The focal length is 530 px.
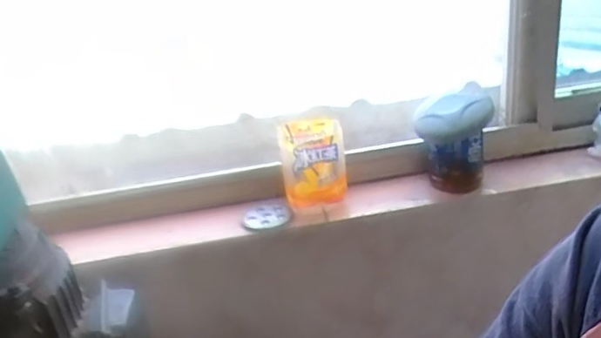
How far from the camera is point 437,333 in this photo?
911mm

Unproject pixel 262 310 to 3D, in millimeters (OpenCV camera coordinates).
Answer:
(-65, 244, 921)

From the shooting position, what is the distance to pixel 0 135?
92.3cm

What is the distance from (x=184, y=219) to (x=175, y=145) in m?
0.124

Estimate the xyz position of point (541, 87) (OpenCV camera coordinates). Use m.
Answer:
(0.406, -0.137, 0.900)

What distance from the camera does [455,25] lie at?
3.801ft

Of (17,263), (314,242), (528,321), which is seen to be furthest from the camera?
(314,242)

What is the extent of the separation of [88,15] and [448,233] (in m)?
0.588

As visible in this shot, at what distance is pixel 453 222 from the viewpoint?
833 millimetres

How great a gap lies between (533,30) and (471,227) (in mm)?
328

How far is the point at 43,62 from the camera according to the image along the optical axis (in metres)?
0.699

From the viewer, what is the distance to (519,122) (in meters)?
0.965

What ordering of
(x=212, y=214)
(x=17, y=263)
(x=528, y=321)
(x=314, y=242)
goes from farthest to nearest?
(x=212, y=214), (x=314, y=242), (x=17, y=263), (x=528, y=321)

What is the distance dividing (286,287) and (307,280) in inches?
1.62

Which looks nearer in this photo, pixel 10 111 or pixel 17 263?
pixel 17 263

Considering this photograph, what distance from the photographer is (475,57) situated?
1252mm

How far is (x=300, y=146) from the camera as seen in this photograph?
0.791 m

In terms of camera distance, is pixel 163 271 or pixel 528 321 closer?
pixel 528 321

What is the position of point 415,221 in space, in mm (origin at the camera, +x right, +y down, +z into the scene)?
(178, 81, 823)

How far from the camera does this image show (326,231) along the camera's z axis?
81.0 cm

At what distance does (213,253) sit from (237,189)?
11.3 cm

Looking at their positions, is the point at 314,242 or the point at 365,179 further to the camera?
the point at 365,179

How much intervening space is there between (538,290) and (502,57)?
1.128 metres
